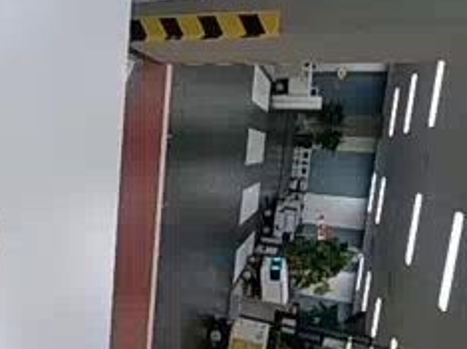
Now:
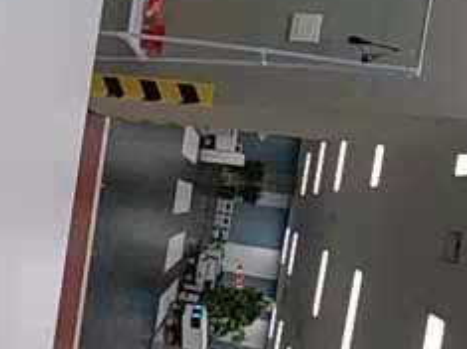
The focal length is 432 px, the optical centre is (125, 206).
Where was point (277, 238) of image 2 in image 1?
[362, 186]
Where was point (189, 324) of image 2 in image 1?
[268, 276]
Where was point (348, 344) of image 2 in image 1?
[448, 293]
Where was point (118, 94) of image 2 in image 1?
[177, 35]
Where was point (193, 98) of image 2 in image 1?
[258, 29]
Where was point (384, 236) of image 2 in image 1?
out of view
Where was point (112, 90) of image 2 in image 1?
[170, 32]
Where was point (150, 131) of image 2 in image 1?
[215, 79]
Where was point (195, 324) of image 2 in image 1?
[275, 276]
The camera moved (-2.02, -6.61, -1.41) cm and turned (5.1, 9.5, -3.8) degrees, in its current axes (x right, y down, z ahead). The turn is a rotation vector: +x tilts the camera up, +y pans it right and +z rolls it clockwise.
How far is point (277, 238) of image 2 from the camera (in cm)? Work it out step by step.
Match in image 1: (362, 186)
Lens distortion: small
Without the rotation = (362, 186) rotated by (-5.1, -9.5, 3.8) degrees = (276, 237)
Parallax in x = 276 − 277 = -1 px, too small to triangulate
Depth by eye ≈ 1333.8 cm
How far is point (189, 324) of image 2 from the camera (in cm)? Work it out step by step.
Match in image 1: (268, 276)
Lens distortion: small
Without the rotation = (268, 276) rotated by (-5.1, -9.5, 3.8) degrees = (188, 320)
Parallax in y = 320 − 324 = -4 px, too small to triangulate
Depth by eye ≈ 721.9 cm
